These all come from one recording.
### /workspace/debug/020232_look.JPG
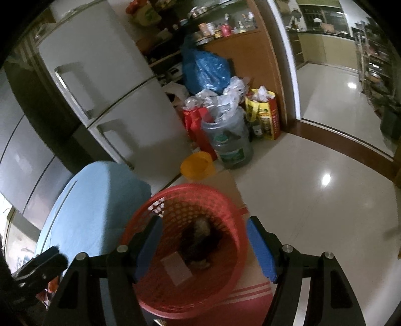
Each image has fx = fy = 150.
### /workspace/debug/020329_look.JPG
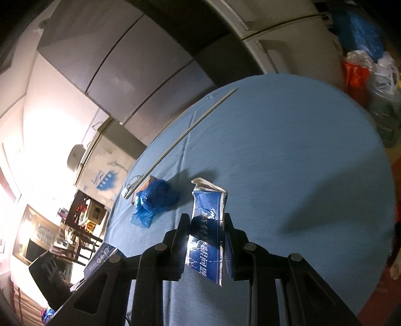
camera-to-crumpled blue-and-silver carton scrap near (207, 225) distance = 10 cm
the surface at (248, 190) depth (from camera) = 22 cm
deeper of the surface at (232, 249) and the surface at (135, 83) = The surface at (135, 83)
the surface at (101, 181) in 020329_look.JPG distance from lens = 130 cm
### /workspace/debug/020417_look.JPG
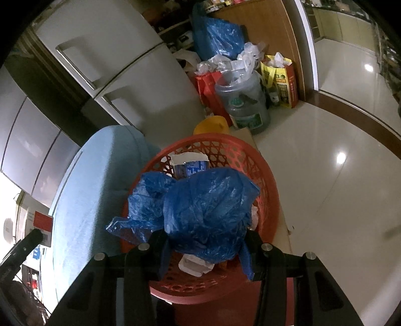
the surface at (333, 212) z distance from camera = 48 cm
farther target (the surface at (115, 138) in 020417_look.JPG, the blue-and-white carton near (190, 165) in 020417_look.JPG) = The surface at (115, 138) in 020417_look.JPG
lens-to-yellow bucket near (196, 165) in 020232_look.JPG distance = 90 cm
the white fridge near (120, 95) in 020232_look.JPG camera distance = 68 cm
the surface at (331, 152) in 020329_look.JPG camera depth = 15 cm
